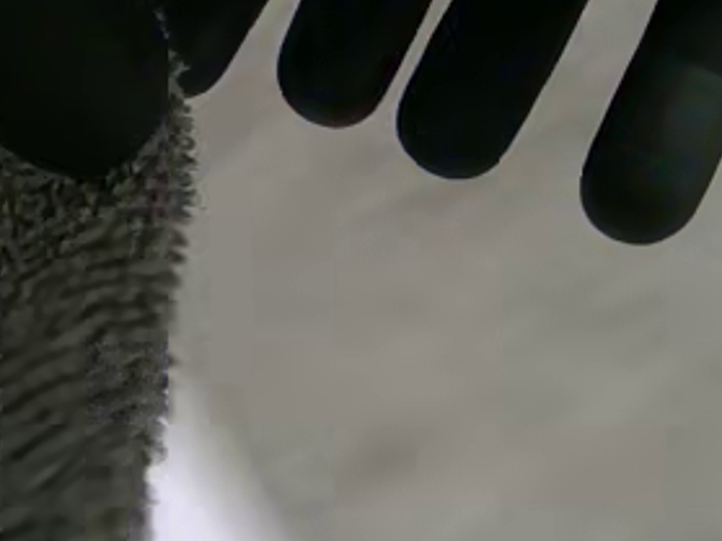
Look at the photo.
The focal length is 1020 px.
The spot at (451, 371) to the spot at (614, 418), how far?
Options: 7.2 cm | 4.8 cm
7.2 cm
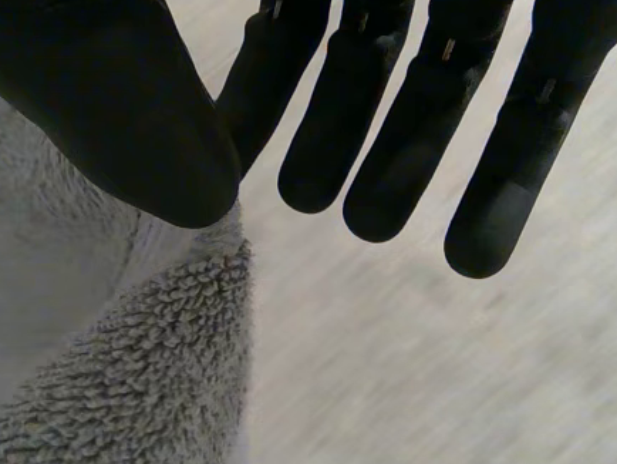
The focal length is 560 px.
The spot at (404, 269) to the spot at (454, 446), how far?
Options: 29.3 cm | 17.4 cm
17.4 cm
